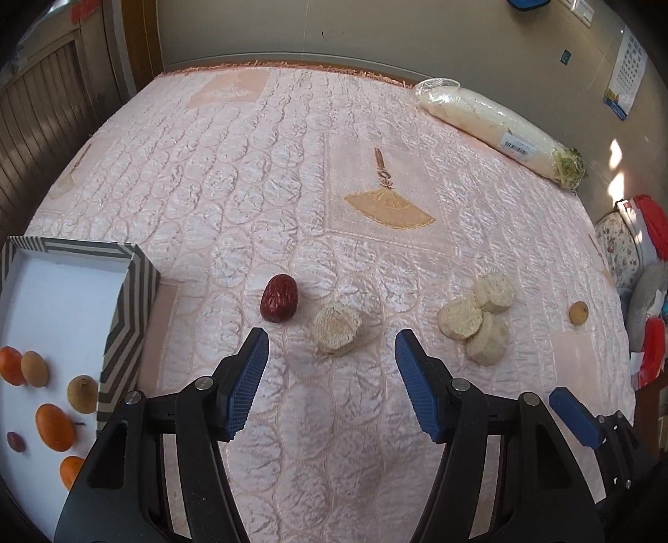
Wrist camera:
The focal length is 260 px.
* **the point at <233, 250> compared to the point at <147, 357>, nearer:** the point at <147, 357>
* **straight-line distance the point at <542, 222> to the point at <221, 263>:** 34.9 cm
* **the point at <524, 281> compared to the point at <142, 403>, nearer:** the point at <142, 403>
